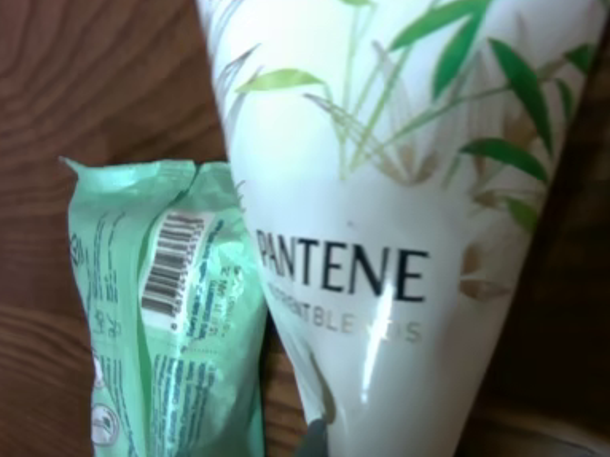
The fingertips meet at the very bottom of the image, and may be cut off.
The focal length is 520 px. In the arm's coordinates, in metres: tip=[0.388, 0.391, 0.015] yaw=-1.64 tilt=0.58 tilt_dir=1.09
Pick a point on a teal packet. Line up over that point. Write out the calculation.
Teal packet: pixel (158, 241)
Spot straight below the gripper: (437, 395)
Gap right in the picture ≈ -0.068 m
Gap up in the picture ≈ 0.032 m
Picture right, in the arm's axes = (cos(yaw), sin(yaw)) = (cos(-1.64), sin(-1.64)) = (-0.069, -0.998)
Picture up, in the arm's axes = (-sin(yaw), cos(yaw)) = (0.998, -0.069)
Move = gap right × picture right + gap up × picture up = -0.068 × (-0.069, -0.998) + 0.032 × (0.998, -0.069) = (0.037, 0.066) m
Goal = tip + move = (0.388, 0.391) + (0.037, 0.066) = (0.425, 0.457) m
Distance to move = √(0.037² + 0.066²) = 0.076 m
Lined up before the move (within 0.02 m)? 0.076 ≥ 0.02, so no
